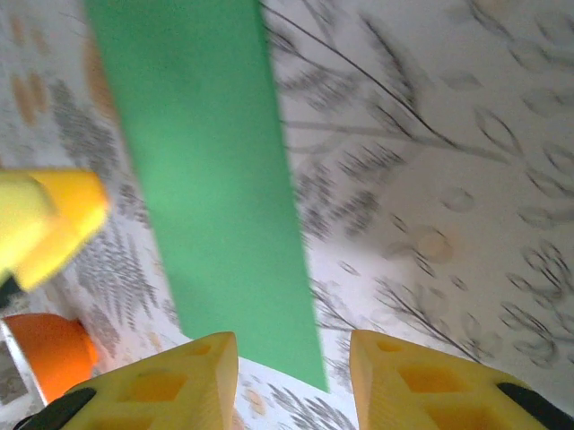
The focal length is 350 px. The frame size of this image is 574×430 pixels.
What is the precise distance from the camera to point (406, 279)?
0.10 m

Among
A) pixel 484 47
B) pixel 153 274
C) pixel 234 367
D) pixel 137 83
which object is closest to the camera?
pixel 484 47

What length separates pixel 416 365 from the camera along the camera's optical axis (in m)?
0.07

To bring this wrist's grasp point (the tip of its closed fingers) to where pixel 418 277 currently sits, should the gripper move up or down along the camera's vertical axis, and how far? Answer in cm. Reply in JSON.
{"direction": "up", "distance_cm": 1.9}

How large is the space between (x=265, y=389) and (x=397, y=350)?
4.18 inches

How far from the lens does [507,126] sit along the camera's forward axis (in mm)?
70

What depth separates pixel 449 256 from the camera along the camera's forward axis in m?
0.09

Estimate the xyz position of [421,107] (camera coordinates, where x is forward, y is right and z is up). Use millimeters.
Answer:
(80, 30, 25)

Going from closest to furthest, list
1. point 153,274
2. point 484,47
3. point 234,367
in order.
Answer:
point 484,47, point 234,367, point 153,274

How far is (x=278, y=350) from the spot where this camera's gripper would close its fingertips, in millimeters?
58

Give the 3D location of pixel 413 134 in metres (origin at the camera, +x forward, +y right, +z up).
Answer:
(0.083, 0.029, 0.019)

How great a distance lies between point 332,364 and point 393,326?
1.38 inches

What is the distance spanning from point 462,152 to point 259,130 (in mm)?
63

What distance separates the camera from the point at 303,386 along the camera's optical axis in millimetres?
143

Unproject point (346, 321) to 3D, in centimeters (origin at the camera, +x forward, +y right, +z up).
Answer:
(11.6, 1.9, -3.5)

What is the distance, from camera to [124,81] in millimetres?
161

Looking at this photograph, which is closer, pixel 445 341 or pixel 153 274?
pixel 445 341

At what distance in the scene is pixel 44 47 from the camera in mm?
210

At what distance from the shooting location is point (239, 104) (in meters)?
0.12

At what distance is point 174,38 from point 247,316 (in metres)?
0.12

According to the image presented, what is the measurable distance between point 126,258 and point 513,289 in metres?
0.22

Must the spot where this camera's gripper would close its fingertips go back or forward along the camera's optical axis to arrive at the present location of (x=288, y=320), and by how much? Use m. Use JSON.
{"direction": "forward", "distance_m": 0.043}

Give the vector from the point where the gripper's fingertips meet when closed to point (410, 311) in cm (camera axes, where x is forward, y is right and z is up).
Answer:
(0.6, 3.3, 0.8)

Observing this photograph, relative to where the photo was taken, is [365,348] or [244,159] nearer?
[365,348]

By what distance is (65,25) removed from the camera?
0.18 metres

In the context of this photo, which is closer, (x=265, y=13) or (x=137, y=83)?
(x=265, y=13)

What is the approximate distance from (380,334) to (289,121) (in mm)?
65
